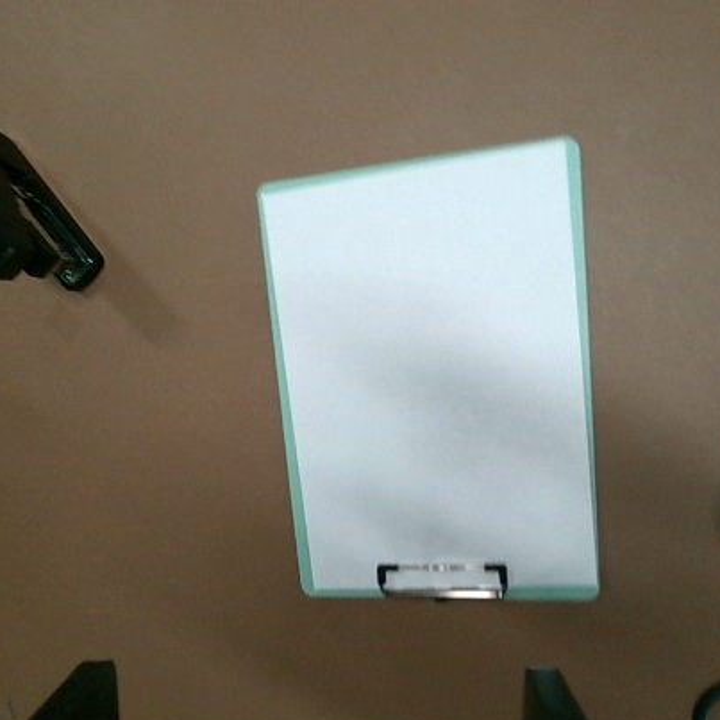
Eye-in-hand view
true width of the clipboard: 22.0 cm
